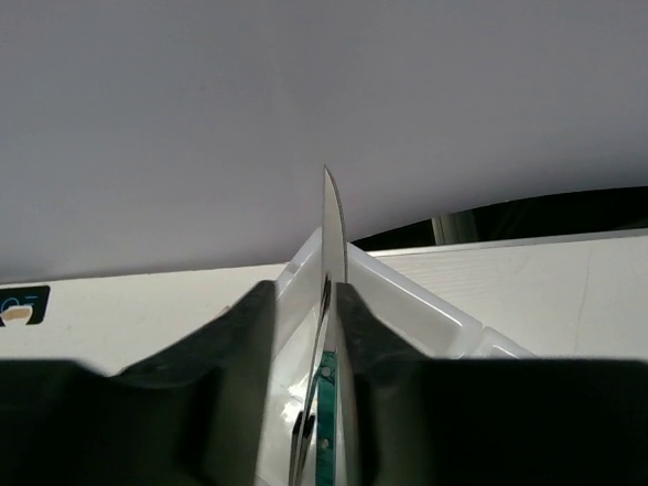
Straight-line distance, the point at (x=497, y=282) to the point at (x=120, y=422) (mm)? 340 mm
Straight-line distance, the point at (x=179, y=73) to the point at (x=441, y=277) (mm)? 245 mm
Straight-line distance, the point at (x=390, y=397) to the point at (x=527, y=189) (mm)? 358 mm
